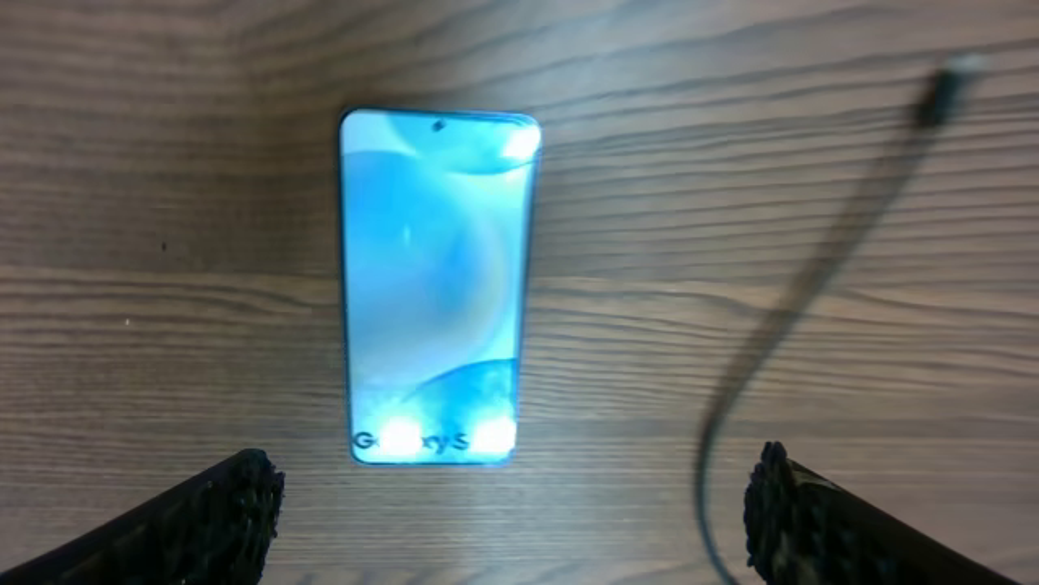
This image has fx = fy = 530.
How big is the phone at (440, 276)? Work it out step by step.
Physical span ≈ 15.5 cm
Edge pixels: (440, 112), (440, 463)
Apparent span = 463 - 112 = 351 px
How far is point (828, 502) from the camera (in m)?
0.076
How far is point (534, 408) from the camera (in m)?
0.253
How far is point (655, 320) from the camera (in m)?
0.244
